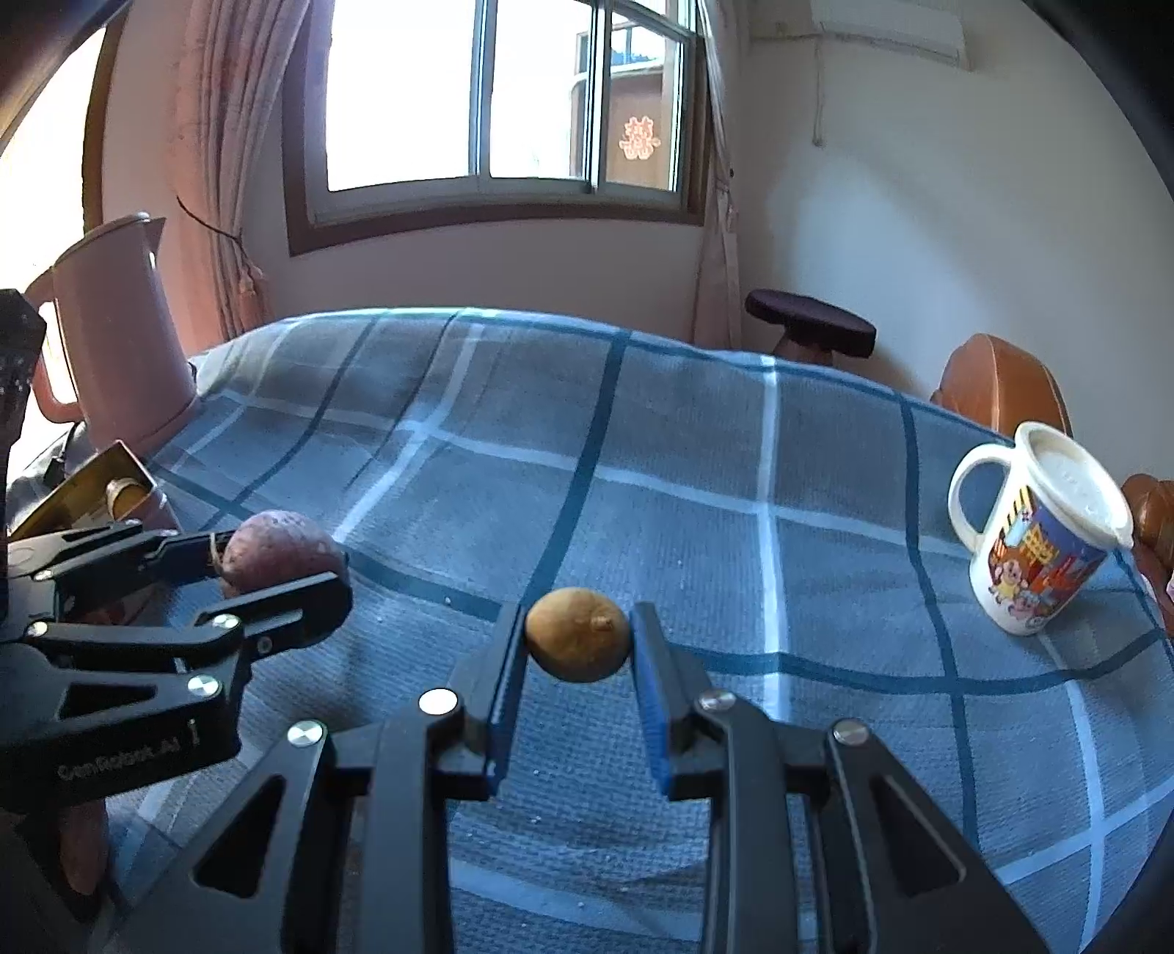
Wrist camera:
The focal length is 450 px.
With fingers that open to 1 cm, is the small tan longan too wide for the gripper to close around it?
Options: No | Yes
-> Yes
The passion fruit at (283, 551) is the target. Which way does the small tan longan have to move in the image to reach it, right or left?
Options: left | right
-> left
